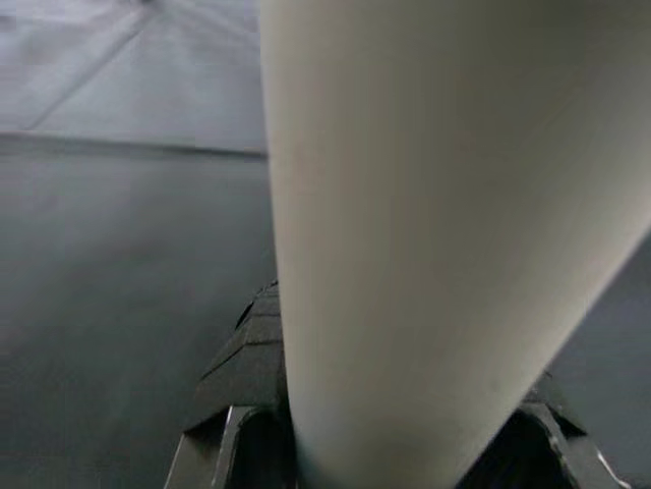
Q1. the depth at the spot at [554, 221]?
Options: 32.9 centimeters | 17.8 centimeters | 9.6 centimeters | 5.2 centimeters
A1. 5.2 centimeters

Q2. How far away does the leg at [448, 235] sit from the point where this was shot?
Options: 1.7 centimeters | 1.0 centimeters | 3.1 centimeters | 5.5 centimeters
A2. 5.5 centimeters

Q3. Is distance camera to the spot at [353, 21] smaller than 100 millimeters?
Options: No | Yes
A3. Yes

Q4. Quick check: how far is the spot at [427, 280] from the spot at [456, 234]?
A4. 0.7 centimeters.

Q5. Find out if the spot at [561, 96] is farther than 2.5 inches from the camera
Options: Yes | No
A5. No

